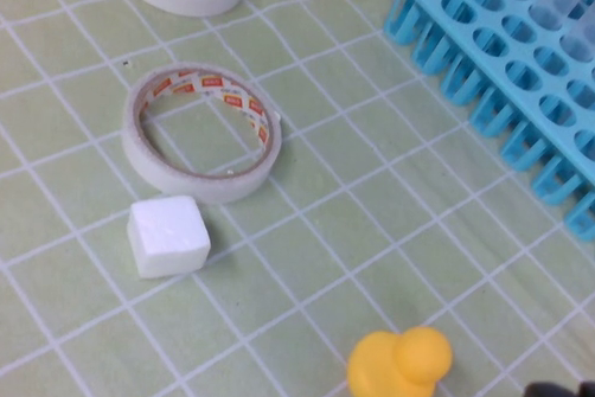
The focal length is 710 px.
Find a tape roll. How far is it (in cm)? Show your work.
Location: (183, 78)
Edge pixels: (124, 114), (277, 151)
Apparent size = sqrt((277 - 124)^2 + (151 - 114)^2) = 157 px
Physical size: about 9.2 cm
Distance from the camera = focal length * physical size / apparent size = 710 * 9.2 / 157 = 41.6 cm
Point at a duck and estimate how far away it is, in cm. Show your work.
Location: (396, 370)
Edge pixels: (347, 373), (447, 373)
Apparent size = 447 - 347 = 100 px
Physical size: about 5.1 cm
Distance from the camera = focal length * physical size / apparent size = 710 * 5.1 / 100 = 36.2 cm
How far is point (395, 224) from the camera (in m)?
0.453
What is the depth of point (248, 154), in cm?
44.3
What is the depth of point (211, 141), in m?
0.441
